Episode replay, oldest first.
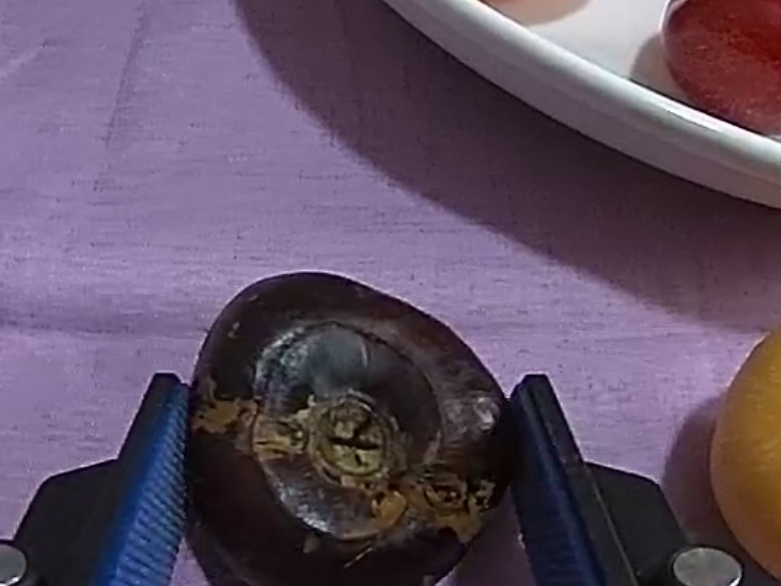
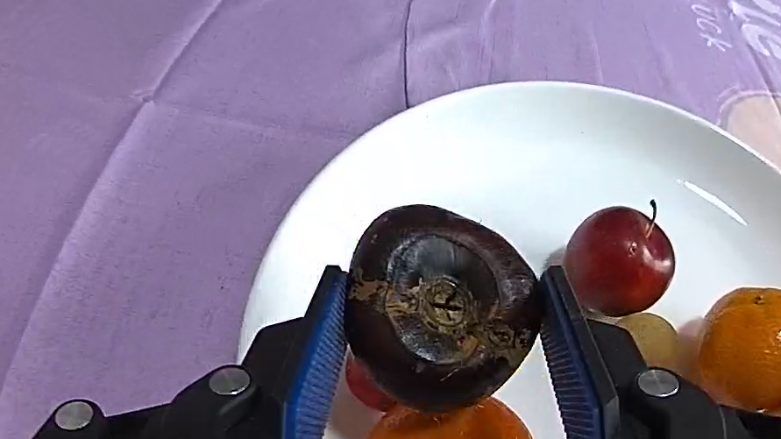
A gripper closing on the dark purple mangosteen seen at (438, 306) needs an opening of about 42 mm.
